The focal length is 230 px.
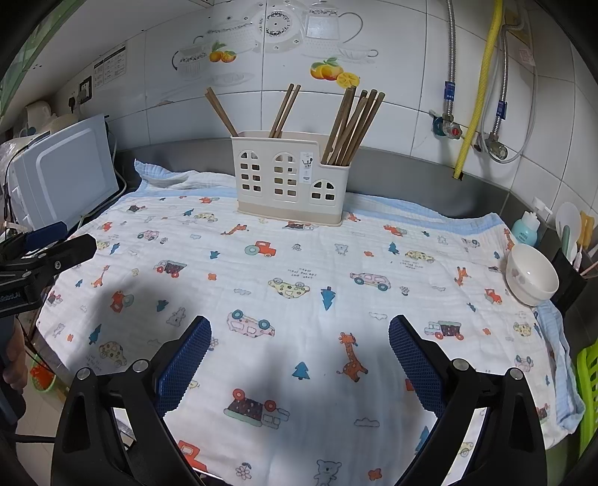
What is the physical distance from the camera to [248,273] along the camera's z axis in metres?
0.294

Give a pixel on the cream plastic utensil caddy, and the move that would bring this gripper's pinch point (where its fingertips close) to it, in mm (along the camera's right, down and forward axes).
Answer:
(291, 179), offset (-11, -154, 220)

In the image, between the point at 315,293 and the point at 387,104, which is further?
the point at 387,104

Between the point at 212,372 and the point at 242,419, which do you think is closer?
the point at 242,419

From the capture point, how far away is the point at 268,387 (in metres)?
0.182

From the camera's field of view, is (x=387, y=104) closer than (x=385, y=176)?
Yes

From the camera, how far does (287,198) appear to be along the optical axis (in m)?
0.372

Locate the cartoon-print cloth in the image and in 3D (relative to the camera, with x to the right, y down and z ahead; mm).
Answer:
(299,284), at (1, 37, 282)

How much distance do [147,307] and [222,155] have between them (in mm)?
368

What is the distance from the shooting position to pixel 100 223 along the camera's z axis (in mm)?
373

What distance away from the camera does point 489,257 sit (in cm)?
34.2

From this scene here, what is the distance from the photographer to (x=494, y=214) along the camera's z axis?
355mm

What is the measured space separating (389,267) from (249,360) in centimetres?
22.6

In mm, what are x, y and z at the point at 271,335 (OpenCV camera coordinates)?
(-27, 83, 226)

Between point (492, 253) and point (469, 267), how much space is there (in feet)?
0.368

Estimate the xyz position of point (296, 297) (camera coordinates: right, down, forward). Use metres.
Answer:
(-0.001, 0.050, 0.265)

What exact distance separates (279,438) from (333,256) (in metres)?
0.245

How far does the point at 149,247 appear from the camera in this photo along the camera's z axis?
32.4cm

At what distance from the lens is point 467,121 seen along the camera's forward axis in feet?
1.110
